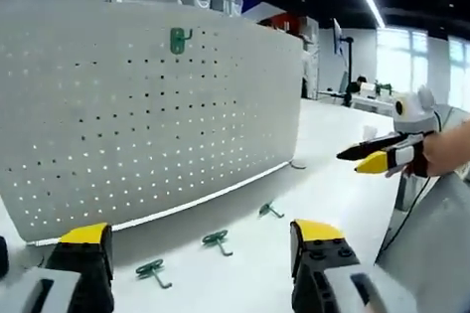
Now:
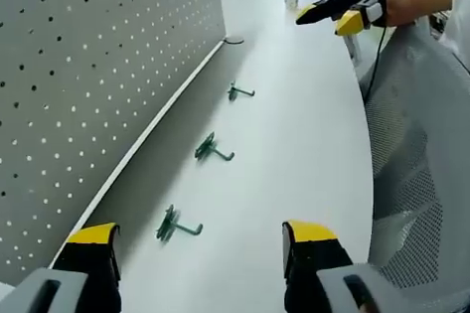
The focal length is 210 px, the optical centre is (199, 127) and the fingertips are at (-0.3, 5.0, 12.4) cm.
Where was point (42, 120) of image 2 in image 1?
[110, 155]
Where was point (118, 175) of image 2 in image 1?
[144, 222]
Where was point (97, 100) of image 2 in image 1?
[155, 165]
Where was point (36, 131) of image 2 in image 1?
[102, 159]
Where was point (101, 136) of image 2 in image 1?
[146, 190]
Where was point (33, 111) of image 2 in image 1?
[107, 145]
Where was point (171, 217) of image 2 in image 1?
[156, 267]
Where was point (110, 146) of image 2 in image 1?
[149, 200]
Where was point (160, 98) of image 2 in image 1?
[206, 188]
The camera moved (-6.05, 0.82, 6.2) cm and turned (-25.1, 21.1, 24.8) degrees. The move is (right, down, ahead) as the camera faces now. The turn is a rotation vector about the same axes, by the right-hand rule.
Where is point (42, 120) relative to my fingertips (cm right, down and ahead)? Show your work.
Match in image 1: (110, 155)
Lens distortion: too large to triangulate
Depth ≈ 17.5 cm
Right of the camera ≈ -16.5 cm
Down from the camera ≈ -0.7 cm
Offset = (right, down, depth) − fingertips = (-16.5, -0.7, 17.5) − (-0.3, 5.0, 12.4) = (-16.2, -5.7, 5.1) cm
Between the fingers? no
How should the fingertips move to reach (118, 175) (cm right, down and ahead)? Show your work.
Match in image 1: (144, 222)
Lens distortion: too large to triangulate
Depth ≈ 29.4 cm
Right of the camera ≈ -12.1 cm
Down from the camera ≈ 7.2 cm
Offset = (right, down, depth) − fingertips = (-12.1, 7.2, 29.4) − (-0.3, 5.0, 12.4) = (-11.8, 2.2, 17.0) cm
Between the fingers? no
